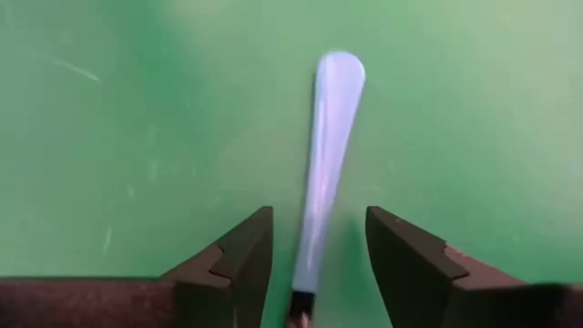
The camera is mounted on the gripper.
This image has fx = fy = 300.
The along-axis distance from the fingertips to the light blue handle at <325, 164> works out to 2.0 centimetres.
